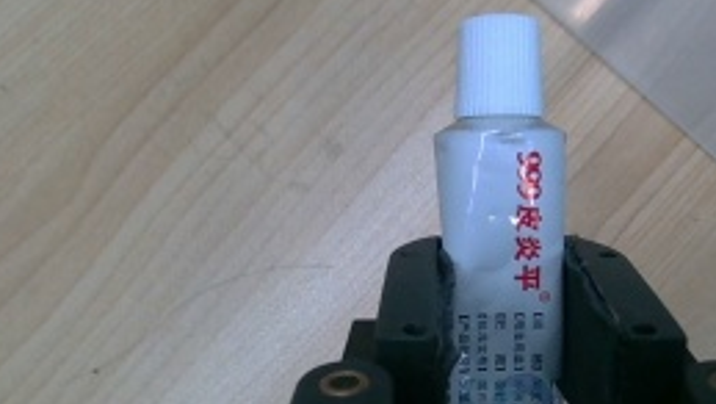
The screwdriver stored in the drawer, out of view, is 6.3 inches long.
What's the additional depth of point (233, 51) compared with point (568, 264)? In centimeters, please. Roughly is fine. -> 12
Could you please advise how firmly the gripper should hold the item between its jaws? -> Gently, without squeezing hard
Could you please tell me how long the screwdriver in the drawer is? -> The screwdriver in the drawer is 6.3 inches long.
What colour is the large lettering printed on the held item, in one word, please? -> Red
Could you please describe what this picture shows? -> A black gripper is holding a white tube with a ribbed cap and red lettering above a light wood-grain surface.
